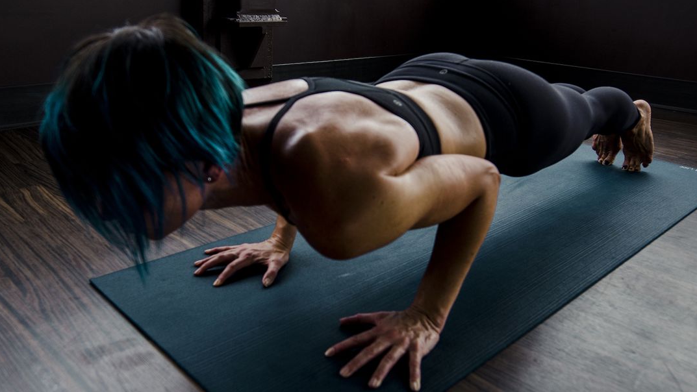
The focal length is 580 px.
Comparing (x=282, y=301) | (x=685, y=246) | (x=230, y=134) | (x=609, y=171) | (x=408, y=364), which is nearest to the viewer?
(x=230, y=134)

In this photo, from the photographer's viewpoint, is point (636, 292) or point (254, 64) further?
point (254, 64)

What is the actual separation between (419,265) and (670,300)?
1.88 ft

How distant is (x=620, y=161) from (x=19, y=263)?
82.7 inches

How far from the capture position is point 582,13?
376 centimetres

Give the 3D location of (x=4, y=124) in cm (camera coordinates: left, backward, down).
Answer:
(139, -232, -29)

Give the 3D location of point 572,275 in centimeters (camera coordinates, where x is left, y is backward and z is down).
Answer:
(-54, -143, 19)

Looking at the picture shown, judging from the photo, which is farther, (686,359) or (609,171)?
(609,171)

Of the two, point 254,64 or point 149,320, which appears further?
point 254,64

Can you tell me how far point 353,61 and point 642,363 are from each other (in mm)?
2767

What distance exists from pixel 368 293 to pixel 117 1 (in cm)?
193

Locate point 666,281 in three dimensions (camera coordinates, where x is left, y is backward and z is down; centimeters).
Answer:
(-77, -144, 21)

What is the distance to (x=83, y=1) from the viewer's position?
2.41 meters

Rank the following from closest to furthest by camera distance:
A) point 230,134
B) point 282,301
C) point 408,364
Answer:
point 230,134, point 408,364, point 282,301

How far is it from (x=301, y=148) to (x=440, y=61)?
65 cm

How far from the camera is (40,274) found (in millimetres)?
1287

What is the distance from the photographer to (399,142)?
0.93 metres

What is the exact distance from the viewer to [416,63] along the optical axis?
1.40 metres

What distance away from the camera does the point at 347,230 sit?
86cm

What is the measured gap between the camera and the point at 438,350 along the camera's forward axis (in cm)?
110

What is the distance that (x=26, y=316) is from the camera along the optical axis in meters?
1.13

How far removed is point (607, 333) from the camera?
121cm

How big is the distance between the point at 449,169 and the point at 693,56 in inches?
124
